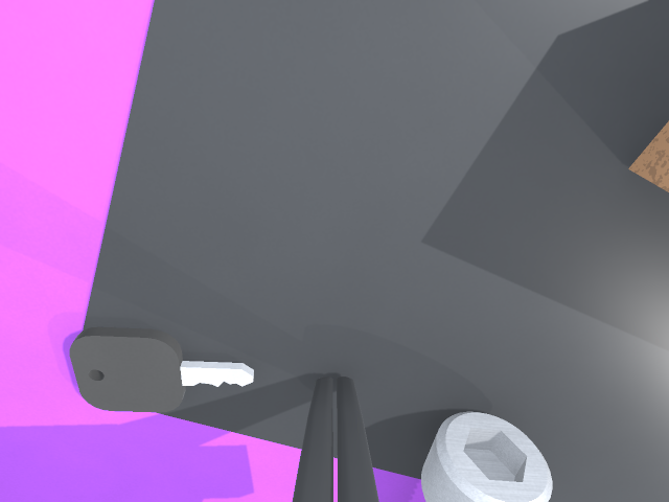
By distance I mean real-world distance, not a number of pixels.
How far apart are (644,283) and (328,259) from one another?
8.0 centimetres

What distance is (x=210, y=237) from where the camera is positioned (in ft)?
0.338

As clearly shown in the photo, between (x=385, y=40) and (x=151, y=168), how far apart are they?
0.176 ft

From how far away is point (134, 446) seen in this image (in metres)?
0.139

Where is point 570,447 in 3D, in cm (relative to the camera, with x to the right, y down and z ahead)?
(7.6, 6.3, 14.5)

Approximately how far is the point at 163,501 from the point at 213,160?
0.407 feet

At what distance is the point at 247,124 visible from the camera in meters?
0.091

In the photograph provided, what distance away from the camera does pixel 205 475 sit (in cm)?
14.7

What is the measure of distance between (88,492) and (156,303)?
0.280 ft

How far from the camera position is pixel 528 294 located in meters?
0.114

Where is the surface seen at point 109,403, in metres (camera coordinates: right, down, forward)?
(-0.062, 0.042, 0.124)

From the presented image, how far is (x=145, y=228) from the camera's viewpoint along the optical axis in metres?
0.101

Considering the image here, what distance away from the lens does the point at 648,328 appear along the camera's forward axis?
0.121 meters

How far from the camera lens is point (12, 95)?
0.285ft

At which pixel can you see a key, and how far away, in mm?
(142, 369), 118 mm
